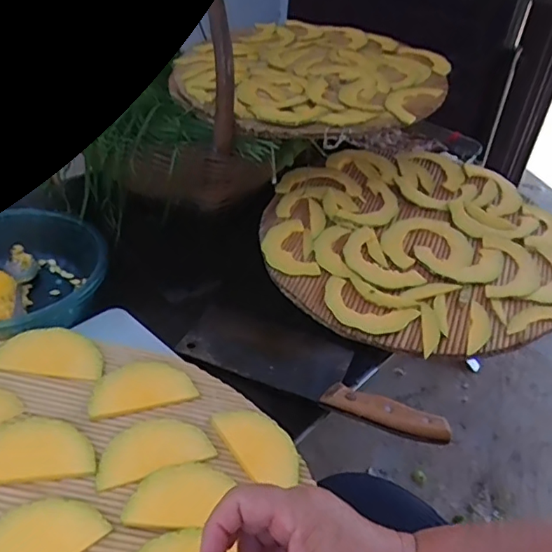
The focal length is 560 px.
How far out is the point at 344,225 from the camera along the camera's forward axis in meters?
0.821

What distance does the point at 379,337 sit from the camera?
67.1 centimetres

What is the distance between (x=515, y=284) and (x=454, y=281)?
0.083m

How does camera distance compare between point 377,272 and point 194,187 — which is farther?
point 194,187

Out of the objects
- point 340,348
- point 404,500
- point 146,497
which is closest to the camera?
point 146,497

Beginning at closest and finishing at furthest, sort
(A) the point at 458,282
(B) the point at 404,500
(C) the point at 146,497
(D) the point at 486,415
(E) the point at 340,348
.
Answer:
(C) the point at 146,497 → (B) the point at 404,500 → (E) the point at 340,348 → (A) the point at 458,282 → (D) the point at 486,415

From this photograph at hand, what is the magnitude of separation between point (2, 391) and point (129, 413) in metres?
0.109

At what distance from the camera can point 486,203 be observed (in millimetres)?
867

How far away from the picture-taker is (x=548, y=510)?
0.995m

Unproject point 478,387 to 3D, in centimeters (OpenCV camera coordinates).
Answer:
(44.3, 24.3, 121.9)

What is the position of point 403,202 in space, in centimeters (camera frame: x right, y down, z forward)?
(19.9, -11.4, 86.8)

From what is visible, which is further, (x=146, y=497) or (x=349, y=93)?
(x=349, y=93)

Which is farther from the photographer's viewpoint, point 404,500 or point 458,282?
point 458,282

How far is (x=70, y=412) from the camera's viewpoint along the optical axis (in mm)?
479

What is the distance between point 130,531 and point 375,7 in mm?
1575

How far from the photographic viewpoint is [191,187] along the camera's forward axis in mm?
830

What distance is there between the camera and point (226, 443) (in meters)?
0.486

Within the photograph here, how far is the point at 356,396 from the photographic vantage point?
0.593m

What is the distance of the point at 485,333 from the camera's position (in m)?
0.676

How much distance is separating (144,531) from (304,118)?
54.4 cm

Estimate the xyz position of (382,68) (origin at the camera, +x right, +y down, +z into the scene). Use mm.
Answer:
(174, -339, 911)

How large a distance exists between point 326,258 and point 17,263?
0.408 metres

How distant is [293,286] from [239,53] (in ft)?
1.450
